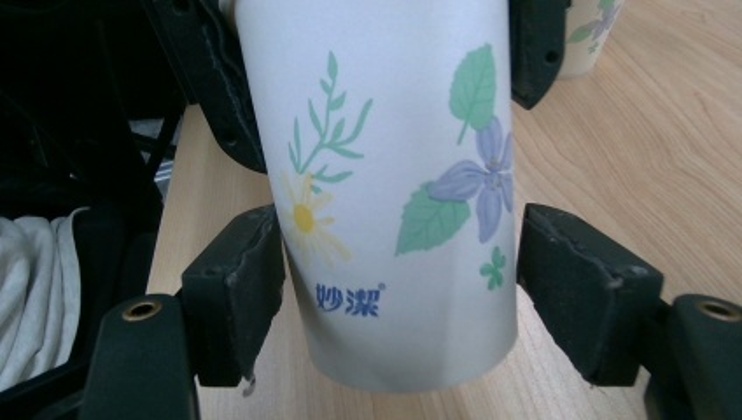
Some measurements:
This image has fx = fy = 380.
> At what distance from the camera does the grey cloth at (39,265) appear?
9.2 inches
